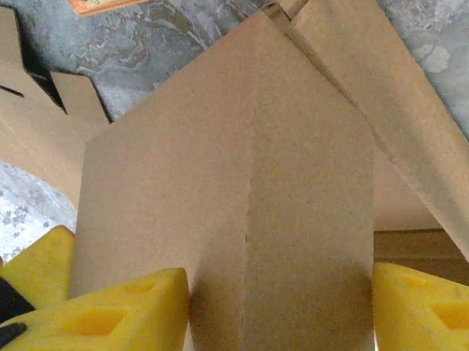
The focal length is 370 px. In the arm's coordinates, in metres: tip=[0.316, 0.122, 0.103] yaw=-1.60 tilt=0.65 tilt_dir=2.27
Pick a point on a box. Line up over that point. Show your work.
Box: at (304, 135)
Going straight down, the gripper lands at: (388, 84)
Gap right in the picture: about -0.009 m
Gap up in the picture: about 0.024 m, ignoring height (the point only appears below the landing spot because of the viewpoint)
Picture right, in the arm's axes = (cos(yaw), sin(yaw)) = (cos(-1.60), sin(-1.60)) = (-0.029, -1.000)
Picture up, in the arm's axes = (-sin(yaw), cos(yaw)) = (1.000, -0.029)
Move = gap right * picture right + gap up * picture up = -0.009 * (-0.029, -1.000) + 0.024 * (1.000, -0.029) = (0.024, 0.008) m
Target = tip + move = (0.316, 0.122) + (0.024, 0.008) = (0.340, 0.130) m
Distance to move = sqrt(0.024^2 + 0.008^2) = 0.025 m
Already lined up (within 0.02 m)? 0.025 >= 0.02, so no
